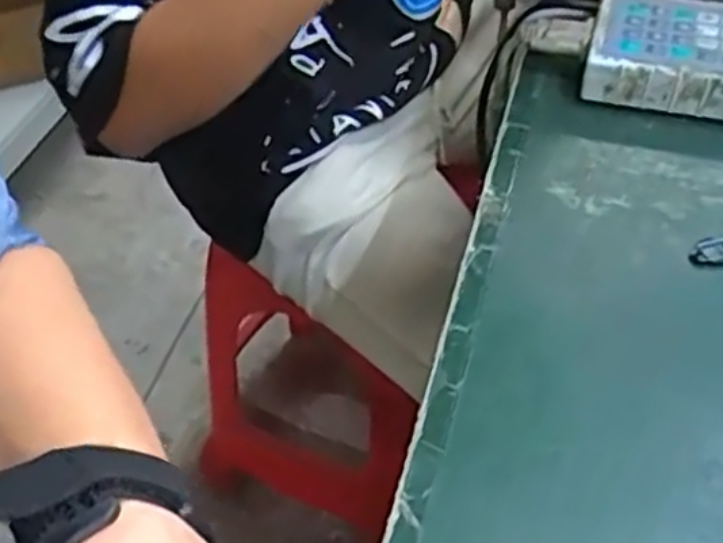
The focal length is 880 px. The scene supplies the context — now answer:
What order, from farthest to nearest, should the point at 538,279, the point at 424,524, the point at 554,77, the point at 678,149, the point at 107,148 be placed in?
the point at 107,148, the point at 554,77, the point at 678,149, the point at 538,279, the point at 424,524

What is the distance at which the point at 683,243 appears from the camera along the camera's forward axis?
0.449 m

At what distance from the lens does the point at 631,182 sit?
0.481 meters

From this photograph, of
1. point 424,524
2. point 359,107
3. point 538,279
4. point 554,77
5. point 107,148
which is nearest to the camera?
point 424,524

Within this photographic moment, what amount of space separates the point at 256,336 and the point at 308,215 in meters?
0.644

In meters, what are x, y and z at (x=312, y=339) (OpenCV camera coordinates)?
(-0.075, 0.103, 1.327)

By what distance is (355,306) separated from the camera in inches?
28.17

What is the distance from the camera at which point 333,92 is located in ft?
2.385

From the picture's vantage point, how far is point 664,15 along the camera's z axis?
1.793 feet

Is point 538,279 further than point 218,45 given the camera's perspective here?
No

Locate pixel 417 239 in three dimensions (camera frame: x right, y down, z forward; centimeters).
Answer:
(4.5, -2.6, 70.6)

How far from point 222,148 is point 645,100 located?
0.354 meters

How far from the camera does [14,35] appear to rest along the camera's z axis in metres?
1.283

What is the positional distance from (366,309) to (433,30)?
0.854 ft

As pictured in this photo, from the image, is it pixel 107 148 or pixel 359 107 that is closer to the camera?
pixel 107 148

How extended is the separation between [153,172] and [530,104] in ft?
3.529

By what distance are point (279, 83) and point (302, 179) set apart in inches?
3.10

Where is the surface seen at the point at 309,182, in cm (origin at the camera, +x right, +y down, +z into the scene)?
(-4.2, -7.2, 71.7)

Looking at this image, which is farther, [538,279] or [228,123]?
[228,123]

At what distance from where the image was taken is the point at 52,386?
11.91 inches

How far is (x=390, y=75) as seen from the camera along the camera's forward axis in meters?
0.753

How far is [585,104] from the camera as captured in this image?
539 mm

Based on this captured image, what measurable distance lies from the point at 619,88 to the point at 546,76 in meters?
0.049
